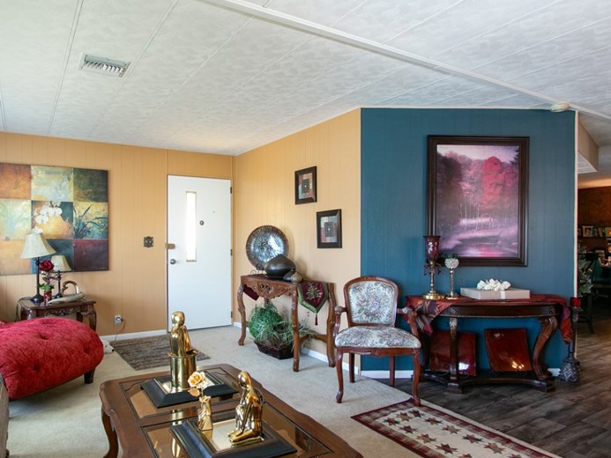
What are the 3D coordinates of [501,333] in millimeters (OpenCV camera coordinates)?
(1739, 940, 3926)

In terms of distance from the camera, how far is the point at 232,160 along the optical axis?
6148 mm

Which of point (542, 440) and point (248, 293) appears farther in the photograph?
point (248, 293)

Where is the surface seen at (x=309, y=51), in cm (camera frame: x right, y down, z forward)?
(2, -115, 277)

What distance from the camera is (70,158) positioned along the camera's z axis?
489cm

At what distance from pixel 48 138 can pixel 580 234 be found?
34.4 ft

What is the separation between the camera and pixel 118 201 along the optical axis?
17.1ft

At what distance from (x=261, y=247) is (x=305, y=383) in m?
2.00

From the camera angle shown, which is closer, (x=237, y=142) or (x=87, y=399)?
(x=87, y=399)

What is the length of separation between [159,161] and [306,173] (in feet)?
7.09

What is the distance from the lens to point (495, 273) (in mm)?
4081

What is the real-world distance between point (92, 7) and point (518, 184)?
3.74m

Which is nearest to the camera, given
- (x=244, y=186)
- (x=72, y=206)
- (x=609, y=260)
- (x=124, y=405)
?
(x=124, y=405)

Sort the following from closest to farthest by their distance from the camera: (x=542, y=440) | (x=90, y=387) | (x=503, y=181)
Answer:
(x=542, y=440) < (x=90, y=387) < (x=503, y=181)

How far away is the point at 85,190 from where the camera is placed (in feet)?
16.3

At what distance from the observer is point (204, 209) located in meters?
5.88

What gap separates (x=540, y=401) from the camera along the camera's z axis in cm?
339

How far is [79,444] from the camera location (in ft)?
7.99

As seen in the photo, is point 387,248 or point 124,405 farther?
point 387,248

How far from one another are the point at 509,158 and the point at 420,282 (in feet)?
4.63

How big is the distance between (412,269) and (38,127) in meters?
4.17

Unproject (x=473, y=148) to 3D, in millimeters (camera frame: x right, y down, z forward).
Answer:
(1546, -746, 4068)

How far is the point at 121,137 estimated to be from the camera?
4.93 m
